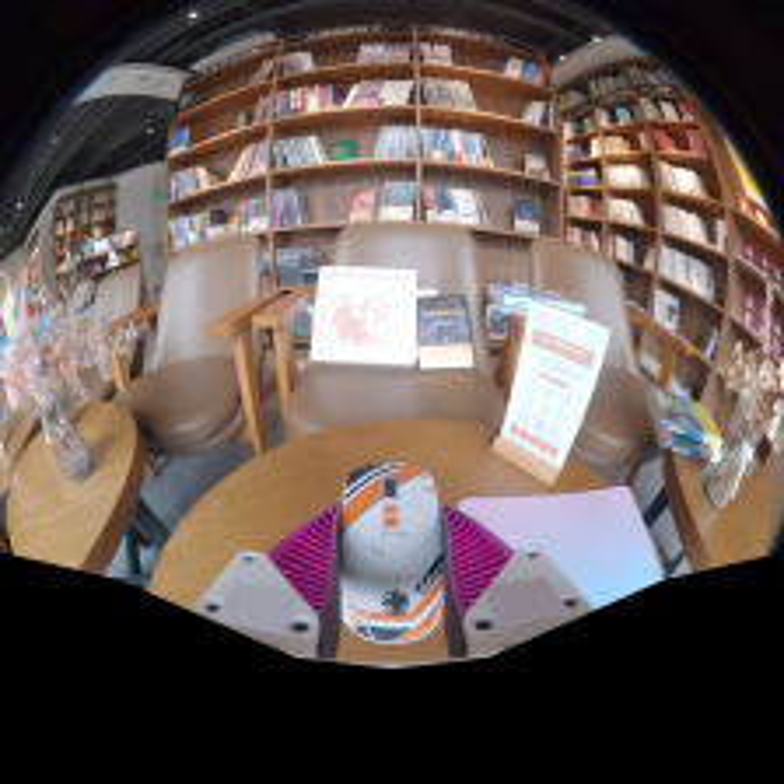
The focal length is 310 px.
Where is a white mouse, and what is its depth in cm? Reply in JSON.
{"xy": [393, 540], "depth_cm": 12.1}
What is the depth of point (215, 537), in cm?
27.1
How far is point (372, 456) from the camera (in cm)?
40.0
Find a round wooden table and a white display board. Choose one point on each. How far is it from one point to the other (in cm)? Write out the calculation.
Round wooden table: pixel (246, 509), depth ~ 31.3 cm
White display board: pixel (365, 316), depth ~ 83.8 cm
Difference across the image ~ 36.0 cm
Depth difference = 83.8 - 31.3 = 52.5 cm
Straight-line distance = sqrt(difference across the image**2 + depth difference**2) = sqrt(36.0**2 + 52.5**2) = 63.7 cm
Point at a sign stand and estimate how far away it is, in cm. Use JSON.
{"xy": [551, 386], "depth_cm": 32.8}
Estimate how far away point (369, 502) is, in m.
0.134
